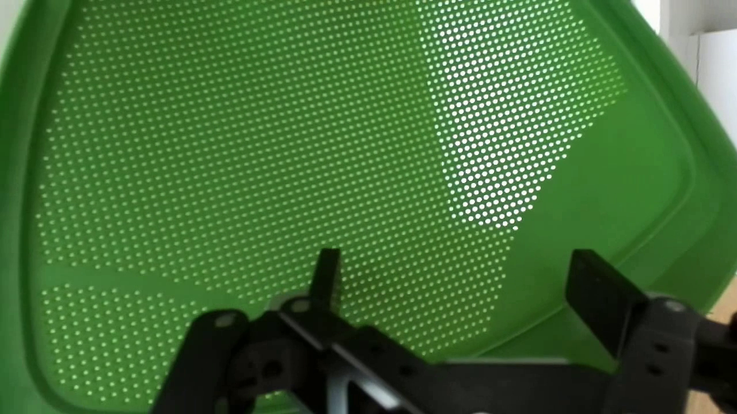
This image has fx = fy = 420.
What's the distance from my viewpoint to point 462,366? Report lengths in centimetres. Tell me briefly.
Roughly 9.3 centimetres from the viewpoint.
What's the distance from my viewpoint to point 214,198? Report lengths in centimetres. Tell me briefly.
Roughly 17.1 centimetres from the viewpoint.
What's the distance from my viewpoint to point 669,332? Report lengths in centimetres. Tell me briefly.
Roughly 9.7 centimetres from the viewpoint.
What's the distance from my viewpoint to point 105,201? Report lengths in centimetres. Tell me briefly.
Roughly 16.4 centimetres from the viewpoint.
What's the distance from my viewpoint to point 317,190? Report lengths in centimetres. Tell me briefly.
Roughly 17.8 centimetres from the viewpoint.
